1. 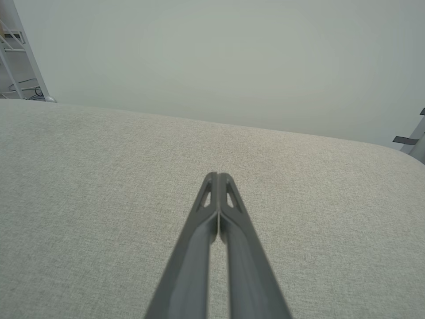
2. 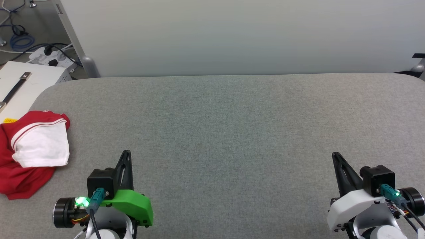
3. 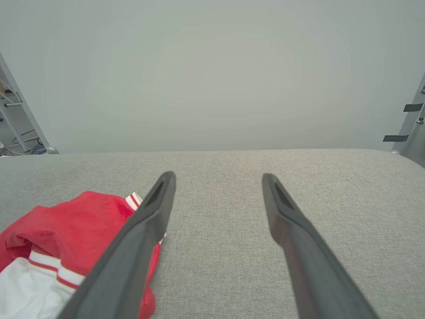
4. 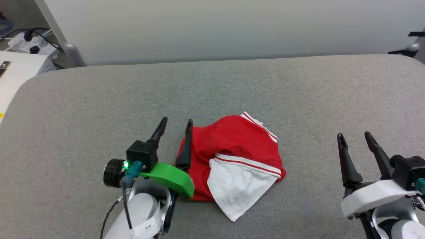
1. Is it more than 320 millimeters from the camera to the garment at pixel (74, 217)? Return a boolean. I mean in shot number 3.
false
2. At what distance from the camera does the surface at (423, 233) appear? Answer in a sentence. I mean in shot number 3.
The scene depth at the surface at (423, 233) is 276 millimeters.
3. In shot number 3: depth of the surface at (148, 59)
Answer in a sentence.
The camera sees the surface at (148, 59) at a depth of 589 millimeters.
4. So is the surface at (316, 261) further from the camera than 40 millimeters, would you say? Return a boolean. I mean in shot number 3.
true
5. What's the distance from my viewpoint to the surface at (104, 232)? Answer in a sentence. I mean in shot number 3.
The scene depth at the surface at (104, 232) is 245 millimeters.
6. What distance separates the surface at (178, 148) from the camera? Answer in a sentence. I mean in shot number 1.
The estimated depth of the surface at (178, 148) from the camera is 360 millimeters.
